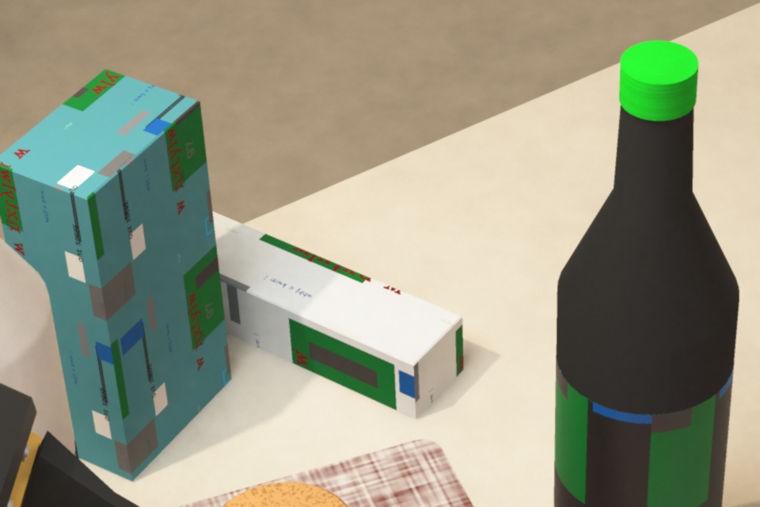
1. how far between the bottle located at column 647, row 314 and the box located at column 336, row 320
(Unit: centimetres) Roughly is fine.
28 centimetres.
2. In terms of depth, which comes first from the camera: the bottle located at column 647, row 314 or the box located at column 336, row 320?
The bottle.
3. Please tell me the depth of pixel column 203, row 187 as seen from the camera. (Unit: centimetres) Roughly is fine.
106 centimetres.
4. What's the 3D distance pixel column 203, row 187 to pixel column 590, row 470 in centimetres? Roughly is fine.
25 centimetres.
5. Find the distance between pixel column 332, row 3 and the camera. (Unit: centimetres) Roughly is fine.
311 centimetres.
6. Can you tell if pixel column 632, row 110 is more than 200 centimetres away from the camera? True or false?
False.
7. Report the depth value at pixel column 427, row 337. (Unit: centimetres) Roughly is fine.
111 centimetres.
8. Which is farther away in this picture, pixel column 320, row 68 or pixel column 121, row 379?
Pixel column 320, row 68.
